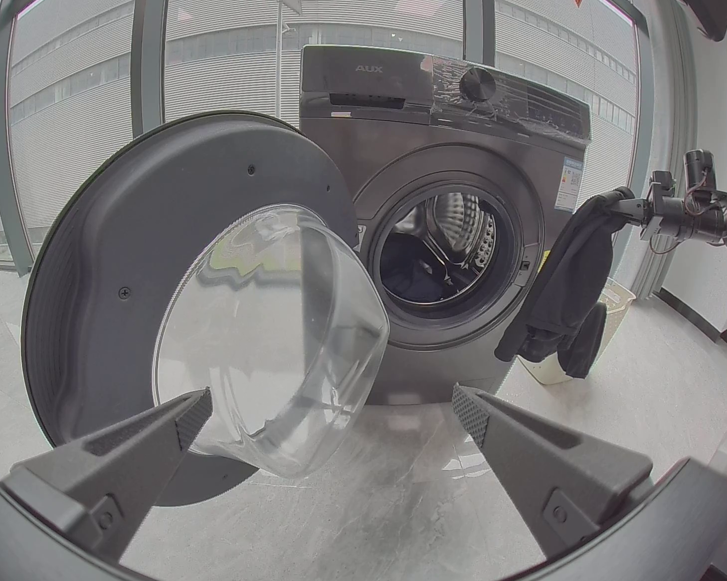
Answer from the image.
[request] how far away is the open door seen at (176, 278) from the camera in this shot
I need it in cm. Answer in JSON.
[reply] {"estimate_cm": 14.4}
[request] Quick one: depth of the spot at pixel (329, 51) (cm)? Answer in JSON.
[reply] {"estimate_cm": 29.6}
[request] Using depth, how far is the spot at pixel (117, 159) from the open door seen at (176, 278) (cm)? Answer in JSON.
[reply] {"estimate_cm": 8.5}
